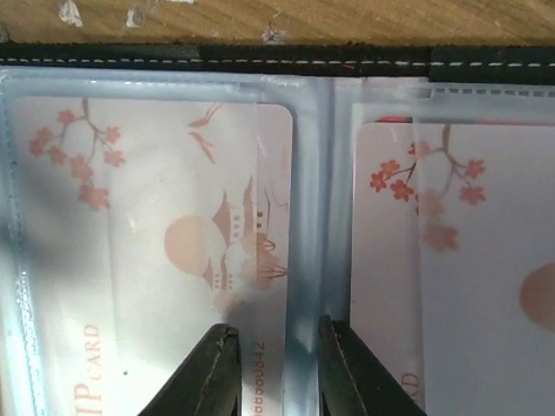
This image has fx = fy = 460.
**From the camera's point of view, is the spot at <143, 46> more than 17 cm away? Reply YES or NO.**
NO

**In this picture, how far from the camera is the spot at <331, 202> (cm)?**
8.7

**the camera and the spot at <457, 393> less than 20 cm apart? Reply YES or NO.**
YES

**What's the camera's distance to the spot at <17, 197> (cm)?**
9.5

